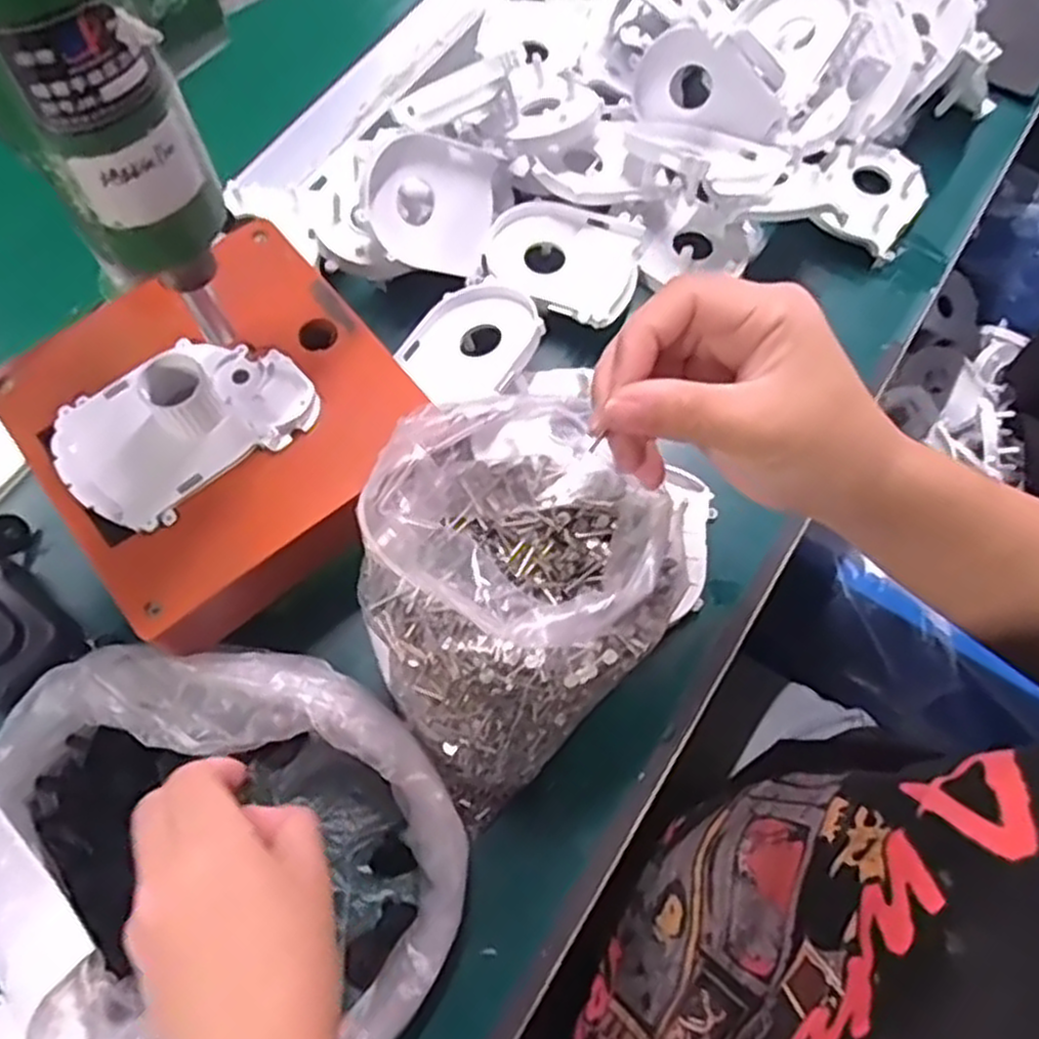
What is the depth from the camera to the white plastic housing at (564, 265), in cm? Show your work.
Edges: (484, 245), (637, 279)
Real span across the line of sight ≈ 8.7 cm
Span in the image = √((637 - 484)² + (279 - 245)²) = 157 px
Focal length ≈ 790 px
Depth = focal length × real span / span in the image = 790 × 8.7 / 157 = 43.8 cm
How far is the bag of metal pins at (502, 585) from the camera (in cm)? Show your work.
Edges: (479, 400), (479, 824)
Real span across the line of sight ≈ 16.6 cm
Span in the image = 824 - 400 = 424 px
Depth = focal length × real span / span in the image = 790 × 16.6 / 424 = 30.9 cm
